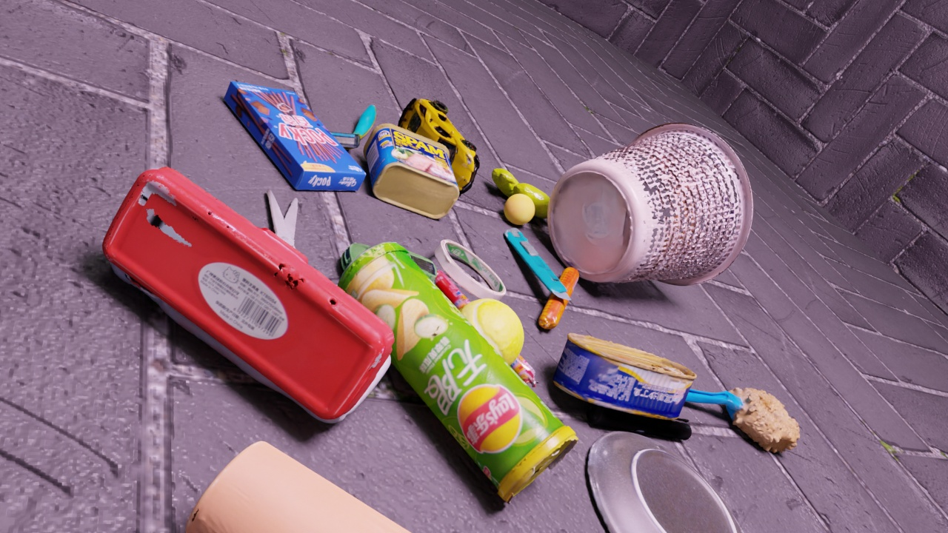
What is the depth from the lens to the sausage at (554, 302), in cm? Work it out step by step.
Opposite edges: (574, 268), (543, 330)
Physical span across the view: about 7.9 cm
Span in pixels = sqrt((574 - 543)^2 + (330 - 268)^2) = 69 px
Focal length: about 680 px
Depth = focal length * physical span / span in pixels = 680 * 7.9 / 69 = 77.9 cm
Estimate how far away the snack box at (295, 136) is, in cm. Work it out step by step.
Opposite edges: (243, 82), (334, 191)
Physical span across the view: about 15.2 cm
Span in pixels = sqrt((334 - 243)^2 + (191 - 82)^2) = 142 px
Depth = focal length * physical span / span in pixels = 680 * 15.2 / 142 = 72.8 cm
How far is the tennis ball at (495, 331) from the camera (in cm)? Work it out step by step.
Opposite edges: (469, 302), (519, 356)
Physical span across the view: about 6.4 cm
Span in pixels = sqrt((519 - 469)^2 + (356 - 302)^2) = 74 px
Depth = focal length * physical span / span in pixels = 680 * 6.4 / 74 = 58.8 cm
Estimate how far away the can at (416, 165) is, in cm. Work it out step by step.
Opposite edges: (362, 151), (459, 191)
Physical span across the view: about 12.1 cm
Span in pixels = sqrt((459 - 362)^2 + (191 - 151)^2) = 105 px
Depth = focal length * physical span / span in pixels = 680 * 12.1 / 105 = 78.4 cm
